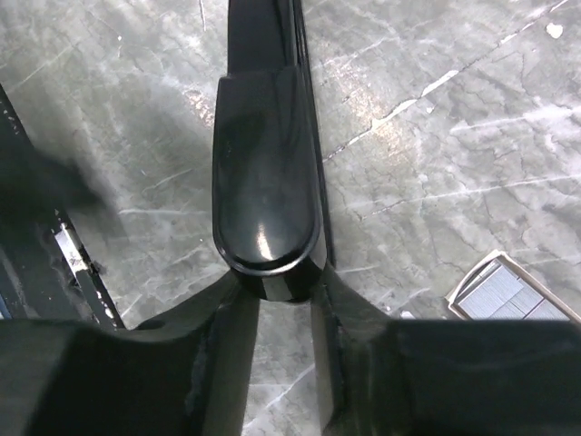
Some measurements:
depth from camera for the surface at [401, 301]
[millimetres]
166 mm.

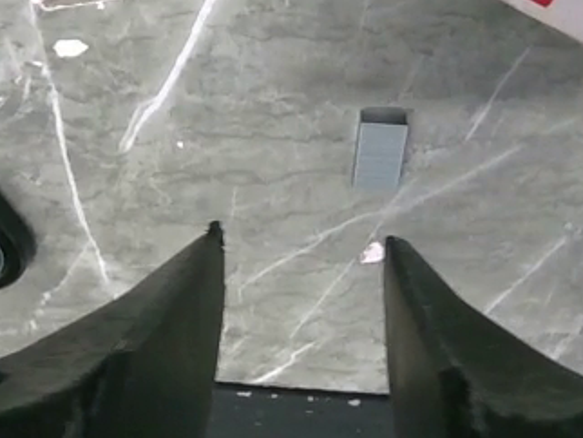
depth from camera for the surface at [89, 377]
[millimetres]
76 mm.

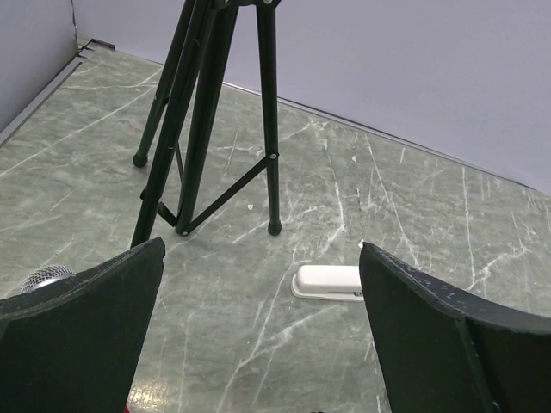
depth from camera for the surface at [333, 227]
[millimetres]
512 mm.

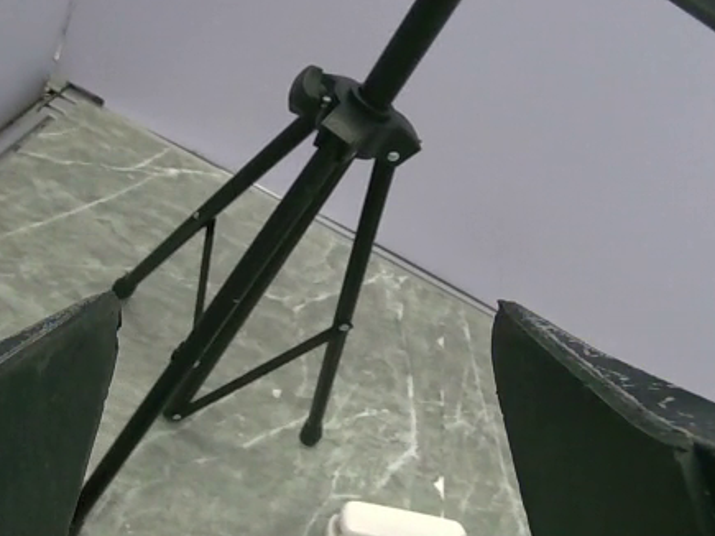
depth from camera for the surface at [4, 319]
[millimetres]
488 mm.

